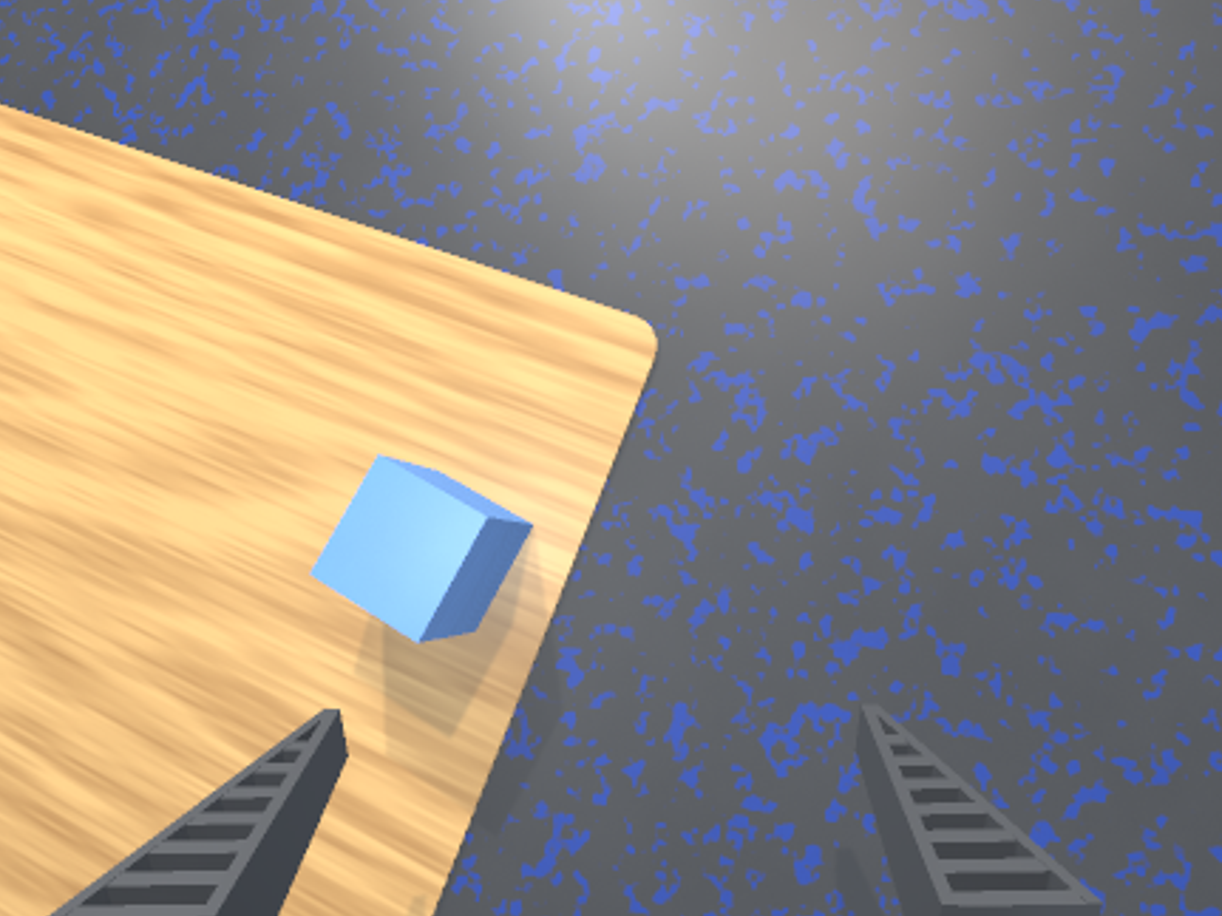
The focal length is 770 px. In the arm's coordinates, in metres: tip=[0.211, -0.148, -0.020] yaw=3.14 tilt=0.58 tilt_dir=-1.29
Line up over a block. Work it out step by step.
Block: pixel (421, 551)
Where the gripper would land: (654, 688)
Offset right in the picture ≈ -0.052 m
Offset up in the picture ≈ 0.037 m
Picture right, in the arm's axes = (cos(yaw), sin(yaw)) = (cos(3.14), sin(3.14)) = (-1.000, 0.002)
Picture up, in the arm's axes = (-sin(yaw), cos(yaw)) = (-0.002, -1.000)
Move = offset right × picture right + offset up × picture up = -0.052 × (-1.000, 0.002) + 0.037 × (-0.002, -1.000) = (0.052, -0.037) m
Goal = tip + move = (0.211, -0.148) + (0.052, -0.037) = (0.263, -0.185) m
Length of the move = √(0.052² + (-0.037)²) = 0.064 m
Lined up before moving (within 0.02 m)? 0.064 ≥ 0.02, so no
